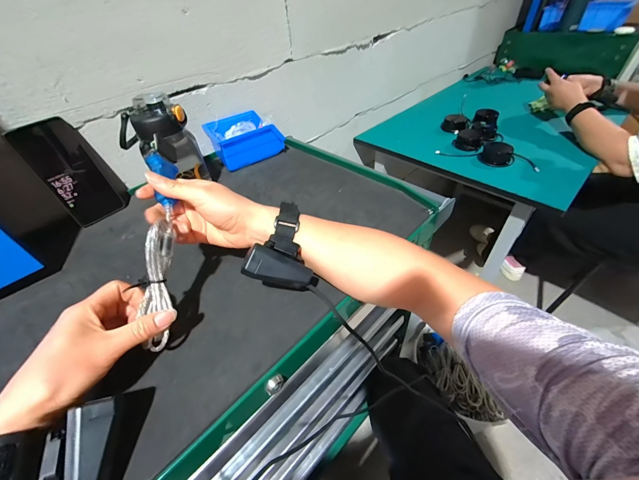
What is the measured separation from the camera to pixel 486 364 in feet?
0.803

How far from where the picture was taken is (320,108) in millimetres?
779

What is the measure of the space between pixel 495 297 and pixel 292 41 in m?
0.675

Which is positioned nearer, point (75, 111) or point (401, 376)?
point (75, 111)

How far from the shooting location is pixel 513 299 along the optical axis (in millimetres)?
264

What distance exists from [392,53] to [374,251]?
0.870 meters

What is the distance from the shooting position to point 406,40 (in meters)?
0.924

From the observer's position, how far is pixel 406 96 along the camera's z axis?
1.055 m

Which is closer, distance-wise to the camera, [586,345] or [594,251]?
[586,345]

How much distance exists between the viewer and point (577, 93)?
0.818m

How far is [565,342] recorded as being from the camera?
0.688 feet

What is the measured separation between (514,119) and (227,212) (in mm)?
1111

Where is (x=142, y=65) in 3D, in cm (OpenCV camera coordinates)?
(-30.0, -29.4, 47.2)

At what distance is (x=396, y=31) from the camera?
86.6 cm

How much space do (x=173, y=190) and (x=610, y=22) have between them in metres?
1.922

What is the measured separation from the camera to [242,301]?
0.340 meters

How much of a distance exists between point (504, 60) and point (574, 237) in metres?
0.960

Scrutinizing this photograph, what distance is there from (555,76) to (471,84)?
42.9cm

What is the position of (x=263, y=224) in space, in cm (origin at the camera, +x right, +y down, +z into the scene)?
(-6.4, -1.8, 31.5)

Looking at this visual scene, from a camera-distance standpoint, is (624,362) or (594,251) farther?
(594,251)

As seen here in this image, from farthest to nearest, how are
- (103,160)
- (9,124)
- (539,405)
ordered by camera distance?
(103,160), (9,124), (539,405)

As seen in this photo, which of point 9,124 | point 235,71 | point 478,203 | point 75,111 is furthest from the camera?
point 478,203

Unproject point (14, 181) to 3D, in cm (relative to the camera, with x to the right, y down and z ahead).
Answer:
(-45.1, -8.7, 41.4)
